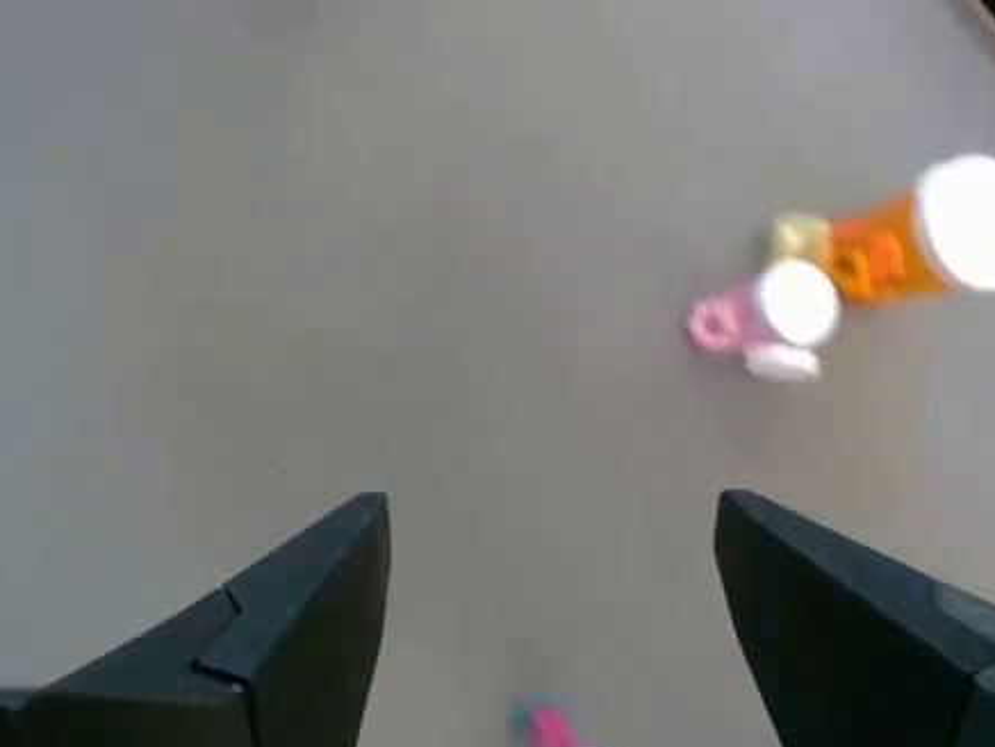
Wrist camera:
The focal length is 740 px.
How much must you move, and which ways, to put your fingers on the orange bottle at (961,228) (millimeters)? Digits only. Use signs: + is left and up and forward.

(-146, 24, 159)

What is the projected distance from the fingertips to the pink bottle at (775,313) along the approach direction (millimeters)? Digits only.

142

Looking at the image, how far left or right of the fingertips is the pink bottle at (775,313) (millimeters)? Digits only. Count left as positive.

-79

